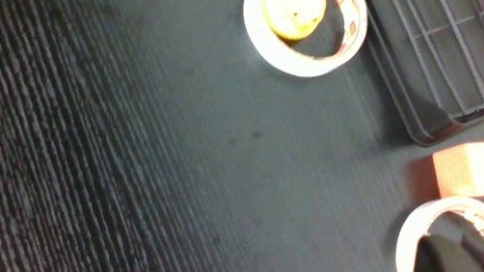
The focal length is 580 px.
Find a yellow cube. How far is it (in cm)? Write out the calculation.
Location: (471, 169)
Edges: (468, 143), (477, 196)
Span in pixels = sqrt((477 - 468)**2 + (196 - 143)**2) = 54 px
Real span ~ 3.8 cm
Depth = focal length * real span / span in pixels = 580 * 3.8 / 54 = 40.8 cm
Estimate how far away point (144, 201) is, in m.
0.37
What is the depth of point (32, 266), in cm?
34.0
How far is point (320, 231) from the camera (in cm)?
40.7
